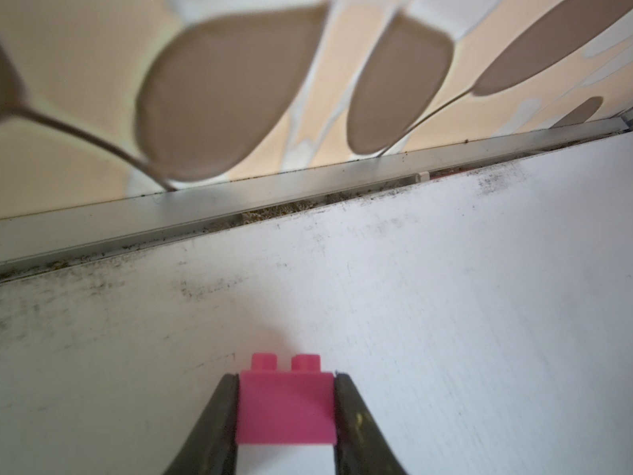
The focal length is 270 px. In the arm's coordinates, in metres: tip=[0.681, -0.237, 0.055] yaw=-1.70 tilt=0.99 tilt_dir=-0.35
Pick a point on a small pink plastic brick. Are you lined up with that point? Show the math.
Small pink plastic brick: at (286, 411)
Where the gripper would land if lowered vertically: (286, 388)
Error right in the picture ≈ -0.003 m
Error up in the picture ≈ -0.006 m
Picture right, in the arm's axes = (cos(yaw), sin(yaw)) = (cos(-1.70), sin(-1.70)) = (-0.129, -0.992)
Picture up, in the arm's axes = (-sin(yaw), cos(yaw)) = (0.992, -0.129)
Move = error right × picture right + error up × picture up = -0.003 × (-0.129, -0.992) + (-0.006) × (0.992, -0.129) = (-0.006, 0.004) m
Goal = tip + move = (0.681, -0.237) + (-0.006, 0.004) = (0.675, -0.233) m
Distance to move = √((-0.006)² + 0.004²) = 0.007 m
Lined up (within 0.02 m)? 0.007 < 0.02, so yes
